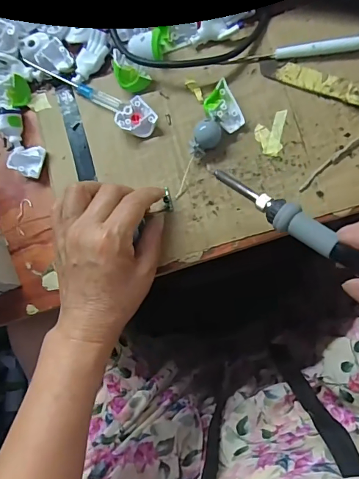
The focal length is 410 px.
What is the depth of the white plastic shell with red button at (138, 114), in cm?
37.8
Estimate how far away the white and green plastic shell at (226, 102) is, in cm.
36.8
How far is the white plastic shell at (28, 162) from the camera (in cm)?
39.2
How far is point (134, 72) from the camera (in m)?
0.376
